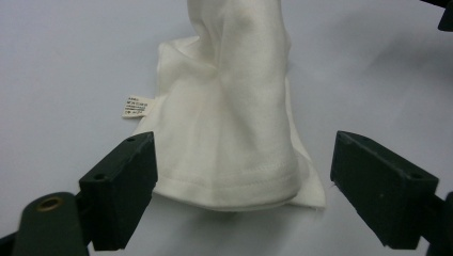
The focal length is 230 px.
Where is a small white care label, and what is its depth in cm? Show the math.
Location: (139, 106)
Opposite edges: (125, 105), (148, 111)
Size in pixels = sqrt((148 - 125)**2 + (111 - 105)**2) = 24 px
Real size ~ 2.0 cm
Distance from the camera = focal length * real size / size in pixels = 230 * 2.0 / 24 = 19.2 cm
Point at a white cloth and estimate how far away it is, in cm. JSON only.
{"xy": [235, 166], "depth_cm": 12.3}
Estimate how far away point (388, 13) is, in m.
0.327
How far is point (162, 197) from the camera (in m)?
0.148
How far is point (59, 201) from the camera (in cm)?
6.1
